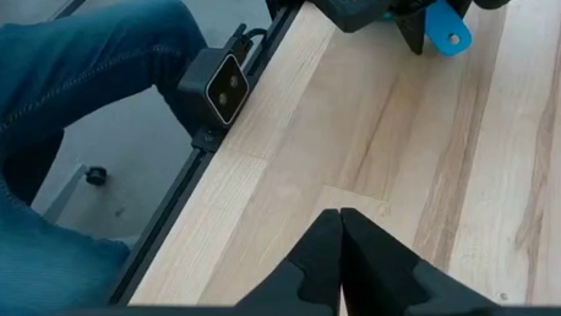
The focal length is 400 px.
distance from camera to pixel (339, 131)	30.6 centimeters
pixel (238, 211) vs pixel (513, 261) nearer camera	pixel (513, 261)
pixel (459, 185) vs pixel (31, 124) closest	pixel (459, 185)
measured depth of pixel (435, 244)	24.6 centimeters
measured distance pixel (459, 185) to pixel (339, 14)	13.9 centimeters
